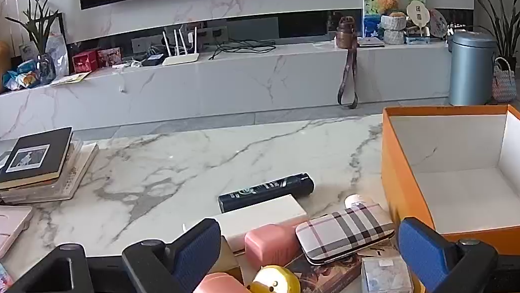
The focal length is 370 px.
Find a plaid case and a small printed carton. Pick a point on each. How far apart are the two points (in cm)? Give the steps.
Plaid case: at (345, 232), depth ≈ 39.4 cm
Small printed carton: at (385, 287), depth ≈ 32.3 cm
Difference across the image ≈ 4.9 cm
Depth difference = 39.4 − 32.3 = 7.1 cm
Distance = √(difference across the image² + depth difference²) = √(4.9² + 7.1²) = 8.6 cm
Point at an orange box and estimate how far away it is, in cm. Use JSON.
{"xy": [413, 197], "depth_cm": 35.3}
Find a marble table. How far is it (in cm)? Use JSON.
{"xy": [188, 162], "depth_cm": 65.7}
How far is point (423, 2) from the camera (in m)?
2.04
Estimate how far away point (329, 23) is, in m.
2.12
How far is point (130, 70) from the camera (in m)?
1.81
